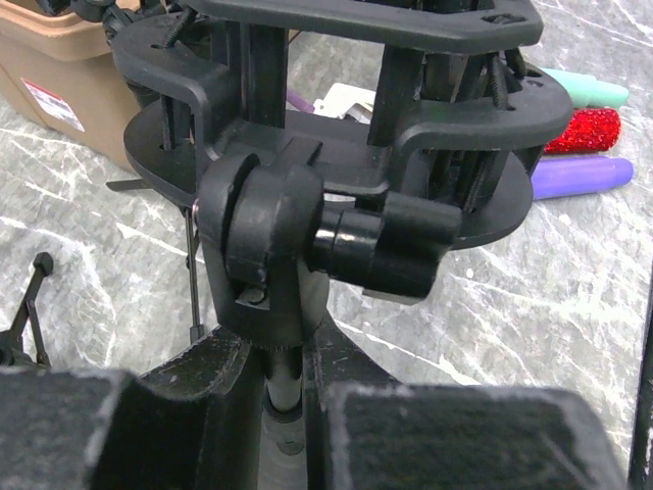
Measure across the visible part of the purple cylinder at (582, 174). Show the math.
Physical size ≈ 3.1 cm
Endpoints: (582, 157), (583, 193)
Apparent size = √((583 − 582)² + (193 − 157)²) = 36 px
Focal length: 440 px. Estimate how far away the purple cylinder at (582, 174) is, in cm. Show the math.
Distance = focal length × physical size / apparent size = 440 × 3.1 / 36 = 37.9 cm
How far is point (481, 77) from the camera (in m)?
0.10
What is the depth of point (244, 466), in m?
0.08
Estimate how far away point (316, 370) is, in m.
0.08
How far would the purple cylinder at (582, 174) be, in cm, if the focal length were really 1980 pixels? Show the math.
Distance = focal length × physical size / apparent size = 1980 × 3.1 / 36 = 170.5 cm
